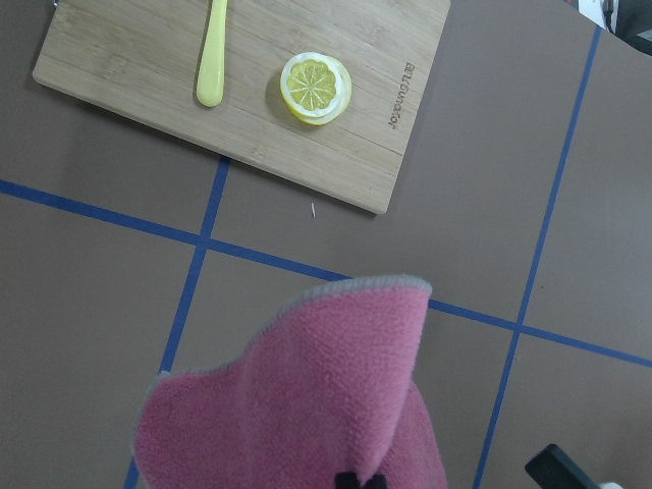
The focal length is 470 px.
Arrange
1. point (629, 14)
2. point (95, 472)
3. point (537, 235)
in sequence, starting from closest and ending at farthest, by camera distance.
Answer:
1. point (95, 472)
2. point (537, 235)
3. point (629, 14)

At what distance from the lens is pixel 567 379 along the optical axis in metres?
0.62

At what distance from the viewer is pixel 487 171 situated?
0.55 metres

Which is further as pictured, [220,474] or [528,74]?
[528,74]

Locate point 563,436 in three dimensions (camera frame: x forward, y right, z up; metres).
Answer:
(0.622, 0.312, -0.249)

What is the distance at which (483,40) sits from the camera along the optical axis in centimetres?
53.7

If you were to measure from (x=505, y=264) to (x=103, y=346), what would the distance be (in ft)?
1.45

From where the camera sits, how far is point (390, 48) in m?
0.48

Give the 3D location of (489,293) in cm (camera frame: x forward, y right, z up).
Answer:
(56.2, 19.3, -5.5)

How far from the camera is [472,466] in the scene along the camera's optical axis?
56.8cm

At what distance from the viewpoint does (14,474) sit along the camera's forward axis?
1.279 feet

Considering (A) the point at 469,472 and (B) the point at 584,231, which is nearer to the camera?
(A) the point at 469,472

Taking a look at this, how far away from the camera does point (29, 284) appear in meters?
0.39

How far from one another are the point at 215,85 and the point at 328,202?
0.15 metres

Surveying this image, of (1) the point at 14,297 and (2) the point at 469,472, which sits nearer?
(1) the point at 14,297

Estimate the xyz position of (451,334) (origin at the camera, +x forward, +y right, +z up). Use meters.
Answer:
(0.546, 0.144, -0.101)

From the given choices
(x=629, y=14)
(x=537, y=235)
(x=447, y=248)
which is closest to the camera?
(x=447, y=248)

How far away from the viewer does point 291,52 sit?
1.444ft

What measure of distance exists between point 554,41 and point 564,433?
50.0 cm

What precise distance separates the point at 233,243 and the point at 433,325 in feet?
0.80

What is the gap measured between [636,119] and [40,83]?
699 mm

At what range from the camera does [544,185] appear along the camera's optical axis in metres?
0.58

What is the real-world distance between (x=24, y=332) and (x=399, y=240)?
35.8cm
